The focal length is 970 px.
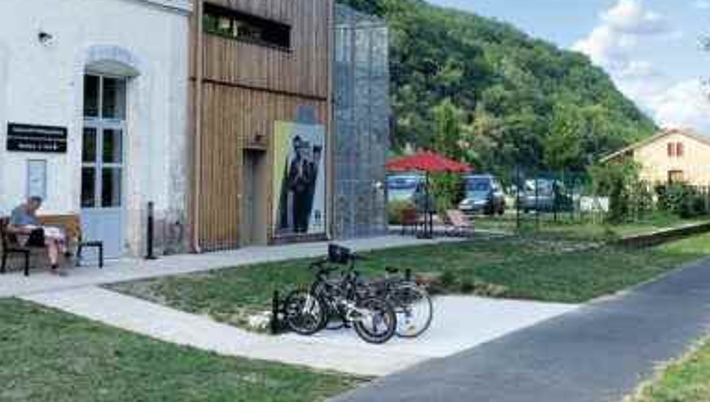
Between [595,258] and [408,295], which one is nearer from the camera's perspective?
[408,295]

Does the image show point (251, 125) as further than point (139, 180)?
Yes

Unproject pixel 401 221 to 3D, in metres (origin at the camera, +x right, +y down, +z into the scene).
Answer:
(1.40, 0.61, 30.43)

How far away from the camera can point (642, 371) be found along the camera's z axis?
8.74 meters

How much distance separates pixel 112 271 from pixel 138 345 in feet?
19.7

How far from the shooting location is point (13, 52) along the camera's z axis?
1429 centimetres

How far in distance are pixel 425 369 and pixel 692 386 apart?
2.12 meters

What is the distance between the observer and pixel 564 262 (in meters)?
19.6

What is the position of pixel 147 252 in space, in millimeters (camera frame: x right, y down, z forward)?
(-3704, 927, 17208)

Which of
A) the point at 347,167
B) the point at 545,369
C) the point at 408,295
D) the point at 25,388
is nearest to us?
the point at 25,388

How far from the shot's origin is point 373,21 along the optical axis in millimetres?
25446

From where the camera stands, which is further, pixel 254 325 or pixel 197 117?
pixel 197 117

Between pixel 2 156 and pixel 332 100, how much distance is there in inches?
424

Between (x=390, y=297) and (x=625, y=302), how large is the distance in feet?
16.2

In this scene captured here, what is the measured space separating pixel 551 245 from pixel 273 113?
24.8 feet

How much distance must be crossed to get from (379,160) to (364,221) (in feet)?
5.61

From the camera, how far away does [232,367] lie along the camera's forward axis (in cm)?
842

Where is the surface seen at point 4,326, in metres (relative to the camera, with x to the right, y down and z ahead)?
(-3.52, 1.27, 9.63)

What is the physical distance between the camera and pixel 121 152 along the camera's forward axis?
17.1 metres

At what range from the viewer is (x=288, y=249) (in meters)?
20.4

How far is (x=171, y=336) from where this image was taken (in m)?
9.98

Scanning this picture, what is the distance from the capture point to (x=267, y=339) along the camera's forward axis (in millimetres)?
10082

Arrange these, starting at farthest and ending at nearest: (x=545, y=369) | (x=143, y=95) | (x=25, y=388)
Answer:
(x=143, y=95) > (x=545, y=369) > (x=25, y=388)
